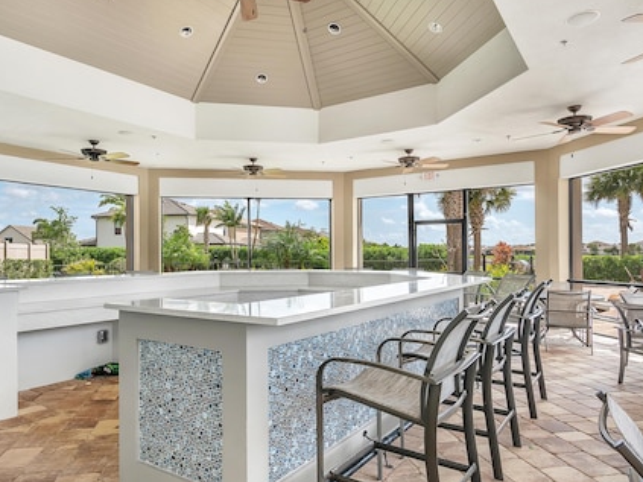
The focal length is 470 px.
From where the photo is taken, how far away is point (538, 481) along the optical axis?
249 cm

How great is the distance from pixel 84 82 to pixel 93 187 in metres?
3.48

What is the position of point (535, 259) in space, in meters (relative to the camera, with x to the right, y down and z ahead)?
(3.65, 0.32, 8.04)

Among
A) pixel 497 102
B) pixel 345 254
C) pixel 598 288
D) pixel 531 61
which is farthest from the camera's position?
pixel 345 254

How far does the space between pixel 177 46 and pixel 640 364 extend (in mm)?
6458

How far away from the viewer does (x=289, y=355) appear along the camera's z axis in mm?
2150

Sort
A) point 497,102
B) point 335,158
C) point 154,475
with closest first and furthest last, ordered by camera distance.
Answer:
1. point 154,475
2. point 497,102
3. point 335,158

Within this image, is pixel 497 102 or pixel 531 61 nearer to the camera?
pixel 531 61

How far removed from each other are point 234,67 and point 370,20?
6.24 feet

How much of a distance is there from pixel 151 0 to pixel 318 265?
637 cm

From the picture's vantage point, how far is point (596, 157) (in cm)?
684

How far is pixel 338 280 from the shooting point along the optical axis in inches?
222

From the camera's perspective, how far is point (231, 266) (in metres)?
10.5

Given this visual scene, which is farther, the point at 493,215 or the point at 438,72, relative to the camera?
the point at 493,215

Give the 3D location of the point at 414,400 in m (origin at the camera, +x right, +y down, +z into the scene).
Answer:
(0.38, 0.66, 1.91)

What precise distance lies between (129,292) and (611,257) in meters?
6.65

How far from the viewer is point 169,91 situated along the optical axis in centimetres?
628

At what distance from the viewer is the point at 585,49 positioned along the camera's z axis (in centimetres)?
412

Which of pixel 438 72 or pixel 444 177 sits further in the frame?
pixel 444 177

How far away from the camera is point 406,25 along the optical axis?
219 inches

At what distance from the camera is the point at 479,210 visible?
29.0 feet

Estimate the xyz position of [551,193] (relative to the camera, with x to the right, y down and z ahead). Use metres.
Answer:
(3.77, -0.77, 7.80)

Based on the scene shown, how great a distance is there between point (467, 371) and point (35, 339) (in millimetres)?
3916
